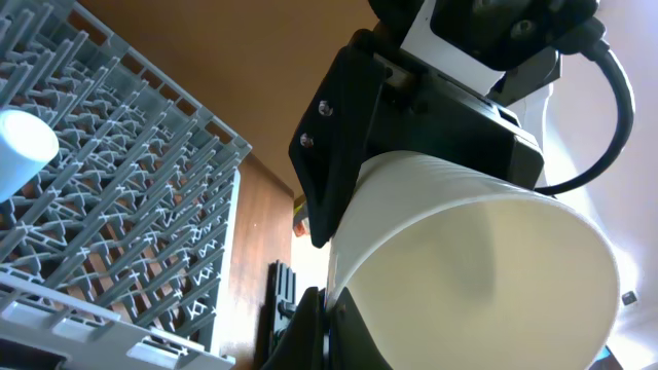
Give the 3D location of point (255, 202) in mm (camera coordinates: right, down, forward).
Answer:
(-180, 42, 811)

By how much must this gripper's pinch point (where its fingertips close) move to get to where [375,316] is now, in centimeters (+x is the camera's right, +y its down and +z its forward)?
(1.9, 1.6, 3.2)

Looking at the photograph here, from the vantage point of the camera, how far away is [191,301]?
46.7 centimetres

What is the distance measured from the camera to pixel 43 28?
1.820ft

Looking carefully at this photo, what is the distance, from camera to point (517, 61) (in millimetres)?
147

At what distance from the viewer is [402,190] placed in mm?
93

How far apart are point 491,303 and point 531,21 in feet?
0.363

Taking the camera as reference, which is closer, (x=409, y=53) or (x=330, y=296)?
(x=330, y=296)

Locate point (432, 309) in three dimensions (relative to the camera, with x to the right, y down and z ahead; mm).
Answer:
(39, 48, 127)

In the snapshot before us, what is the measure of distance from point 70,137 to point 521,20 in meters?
0.578

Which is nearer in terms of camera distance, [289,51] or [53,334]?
[53,334]

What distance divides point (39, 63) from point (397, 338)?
0.637 m

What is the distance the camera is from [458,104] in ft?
0.495

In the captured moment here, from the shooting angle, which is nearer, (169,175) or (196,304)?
(196,304)

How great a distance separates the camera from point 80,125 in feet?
1.726

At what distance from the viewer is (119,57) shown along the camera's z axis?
0.603 m

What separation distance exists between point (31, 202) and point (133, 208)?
0.408 ft

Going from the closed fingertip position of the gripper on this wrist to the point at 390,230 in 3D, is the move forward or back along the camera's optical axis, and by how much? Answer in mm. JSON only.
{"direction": "back", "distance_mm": 19}

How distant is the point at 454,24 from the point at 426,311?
0.401 feet

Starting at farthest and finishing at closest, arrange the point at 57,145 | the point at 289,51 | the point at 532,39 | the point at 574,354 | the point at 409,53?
the point at 289,51, the point at 57,145, the point at 409,53, the point at 532,39, the point at 574,354

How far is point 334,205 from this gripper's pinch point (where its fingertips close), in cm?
3.6

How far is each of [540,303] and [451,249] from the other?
3.4 centimetres

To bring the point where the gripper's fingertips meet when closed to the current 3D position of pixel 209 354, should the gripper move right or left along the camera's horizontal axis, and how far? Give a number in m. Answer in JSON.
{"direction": "left", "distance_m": 0.130}

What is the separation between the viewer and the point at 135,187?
0.526 meters

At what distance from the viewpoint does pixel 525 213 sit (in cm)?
10.6

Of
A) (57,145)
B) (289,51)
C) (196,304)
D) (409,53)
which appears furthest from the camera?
(289,51)

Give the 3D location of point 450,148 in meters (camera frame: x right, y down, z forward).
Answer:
(0.059, -0.018, 0.162)
